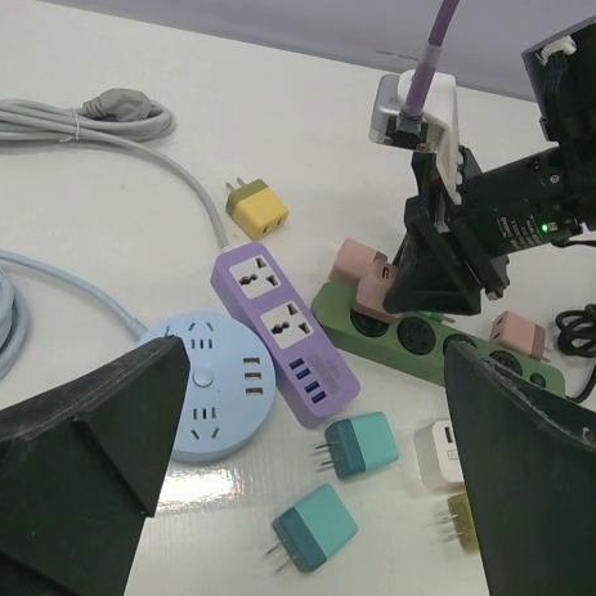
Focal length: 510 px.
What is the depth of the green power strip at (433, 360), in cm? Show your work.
True span ≈ 5.2 cm
Edge pixels: (426, 379), (447, 326)
Span in the image = √((447 − 426)² + (379 − 326)²) = 57 px
Distance from the camera = focal length × true span / span in the image = 510 × 5.2 / 57 = 46.5 cm
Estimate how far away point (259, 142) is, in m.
0.54
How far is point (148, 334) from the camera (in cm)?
37.0
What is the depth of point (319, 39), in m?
0.68
